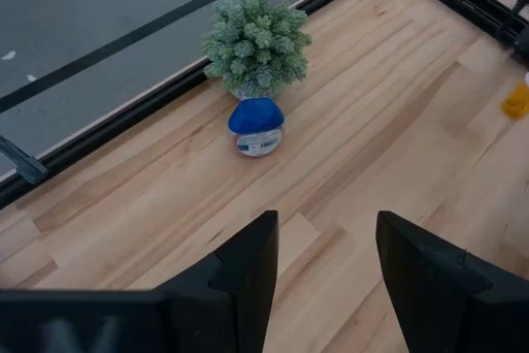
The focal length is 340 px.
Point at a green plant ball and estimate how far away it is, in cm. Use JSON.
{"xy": [255, 41], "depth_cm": 40.8}
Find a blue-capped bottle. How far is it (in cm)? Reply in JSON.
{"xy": [255, 128], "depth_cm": 41.0}
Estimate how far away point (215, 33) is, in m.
0.427
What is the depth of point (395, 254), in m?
0.090
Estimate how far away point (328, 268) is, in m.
0.423
